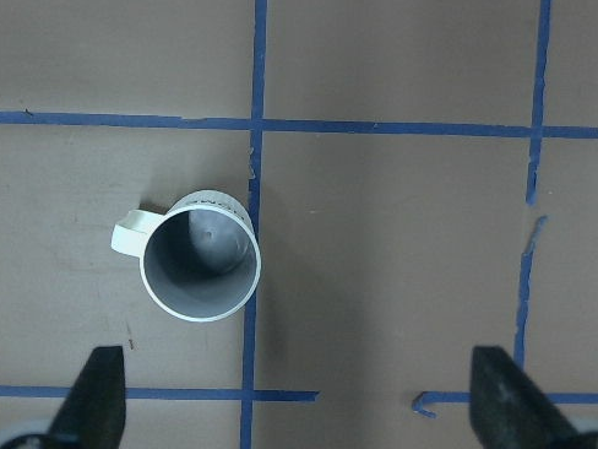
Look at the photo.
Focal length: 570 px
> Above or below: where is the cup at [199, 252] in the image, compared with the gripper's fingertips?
above
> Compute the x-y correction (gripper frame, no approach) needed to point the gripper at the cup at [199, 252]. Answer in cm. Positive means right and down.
-5.6, 6.0
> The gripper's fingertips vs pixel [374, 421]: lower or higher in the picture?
higher
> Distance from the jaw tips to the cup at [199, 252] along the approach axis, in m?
0.325
